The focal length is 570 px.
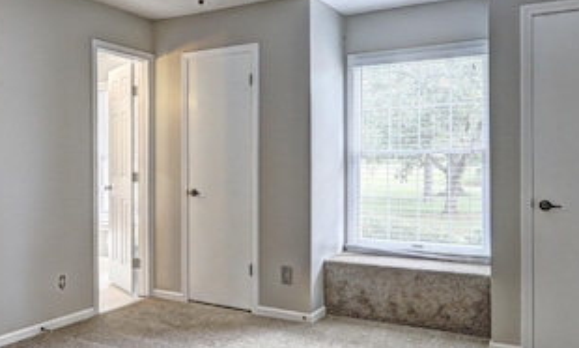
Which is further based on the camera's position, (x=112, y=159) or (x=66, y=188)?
(x=112, y=159)

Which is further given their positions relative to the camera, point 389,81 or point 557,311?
point 389,81

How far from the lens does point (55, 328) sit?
12.7 ft

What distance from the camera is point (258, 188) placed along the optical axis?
14.8ft

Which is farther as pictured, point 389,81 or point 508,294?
point 389,81

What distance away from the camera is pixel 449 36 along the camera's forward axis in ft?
15.1

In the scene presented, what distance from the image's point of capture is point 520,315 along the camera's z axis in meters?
3.71

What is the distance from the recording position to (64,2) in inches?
157

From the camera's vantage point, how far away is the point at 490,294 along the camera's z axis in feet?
13.1

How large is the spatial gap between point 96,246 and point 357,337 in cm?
204

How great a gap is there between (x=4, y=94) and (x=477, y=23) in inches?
137

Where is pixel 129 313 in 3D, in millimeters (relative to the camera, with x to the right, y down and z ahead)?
(-1274, 1105, 4378)

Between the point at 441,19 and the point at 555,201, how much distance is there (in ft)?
5.79

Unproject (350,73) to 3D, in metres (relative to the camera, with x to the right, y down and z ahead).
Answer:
(0.49, -0.85, 4.94)

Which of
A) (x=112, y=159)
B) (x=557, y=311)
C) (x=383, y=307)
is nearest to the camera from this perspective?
(x=557, y=311)

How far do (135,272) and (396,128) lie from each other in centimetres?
257

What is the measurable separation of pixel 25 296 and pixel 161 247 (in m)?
1.43

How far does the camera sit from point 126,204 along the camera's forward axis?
16.5 feet

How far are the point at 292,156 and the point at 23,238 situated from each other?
205cm

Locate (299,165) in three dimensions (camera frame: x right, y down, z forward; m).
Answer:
(0.06, -0.07, 4.37)

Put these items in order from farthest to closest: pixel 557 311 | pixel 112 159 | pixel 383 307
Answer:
pixel 112 159 → pixel 383 307 → pixel 557 311

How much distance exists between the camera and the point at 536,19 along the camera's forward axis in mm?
3597

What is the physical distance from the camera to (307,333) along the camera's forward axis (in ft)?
13.3
